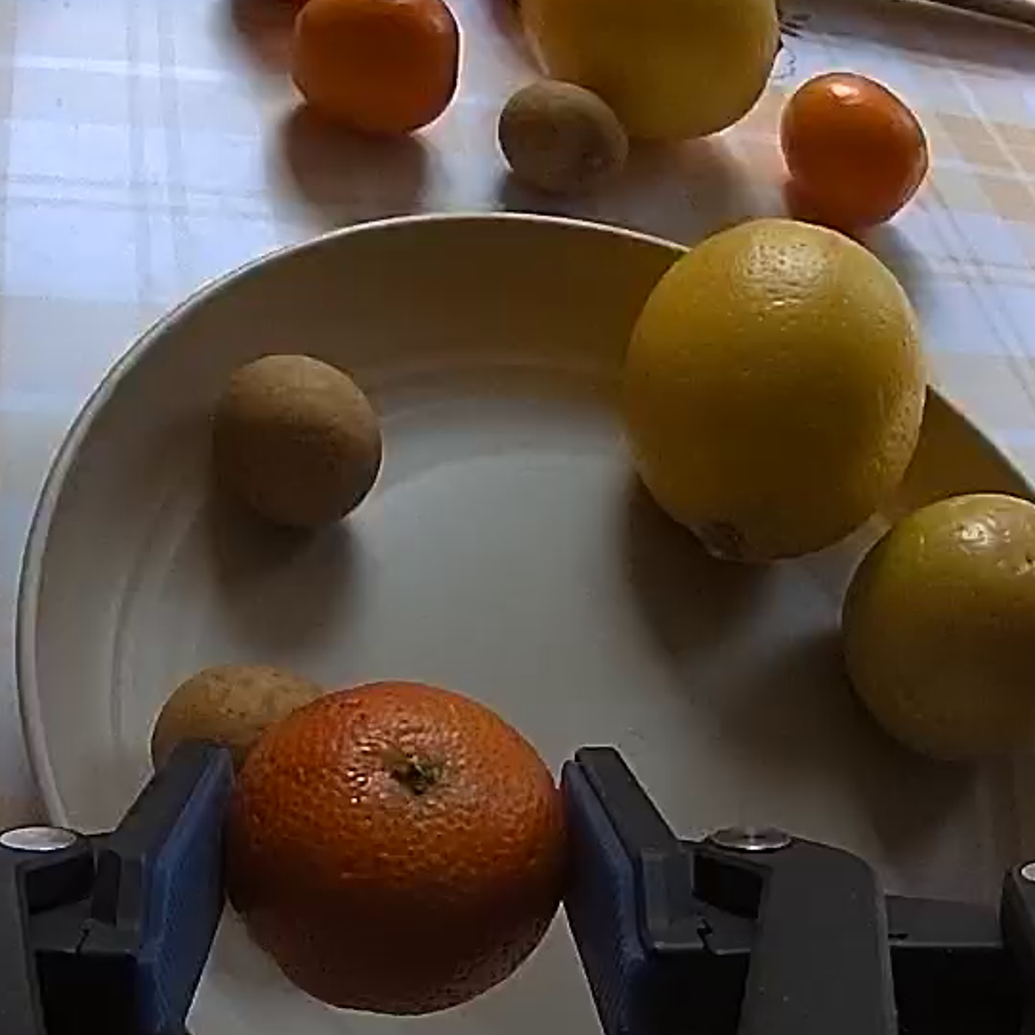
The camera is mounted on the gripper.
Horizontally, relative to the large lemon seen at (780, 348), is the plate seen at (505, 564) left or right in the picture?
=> left
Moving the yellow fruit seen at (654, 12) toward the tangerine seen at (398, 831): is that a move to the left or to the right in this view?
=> left
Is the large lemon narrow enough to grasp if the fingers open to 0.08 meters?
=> yes
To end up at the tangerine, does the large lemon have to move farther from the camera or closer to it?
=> closer
